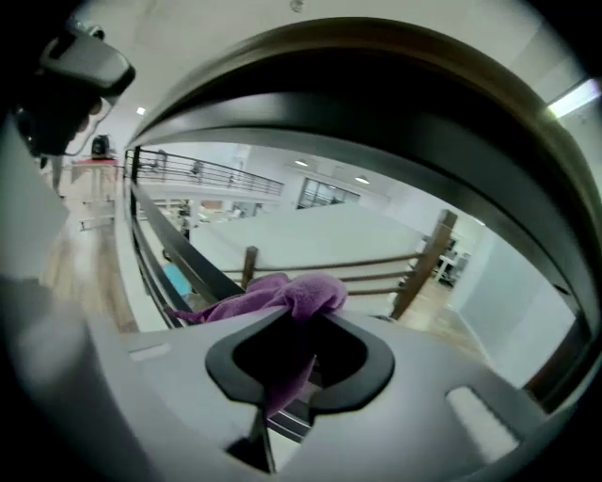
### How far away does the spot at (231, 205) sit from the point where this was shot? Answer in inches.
around 369.6 inches

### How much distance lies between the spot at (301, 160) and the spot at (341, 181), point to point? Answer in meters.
around 2.225 meters

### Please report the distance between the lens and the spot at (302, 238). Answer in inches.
around 66.9 inches

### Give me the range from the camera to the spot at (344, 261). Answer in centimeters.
around 149.0 centimeters

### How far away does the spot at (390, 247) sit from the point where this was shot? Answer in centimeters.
around 129.6 centimeters

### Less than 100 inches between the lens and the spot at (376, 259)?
yes

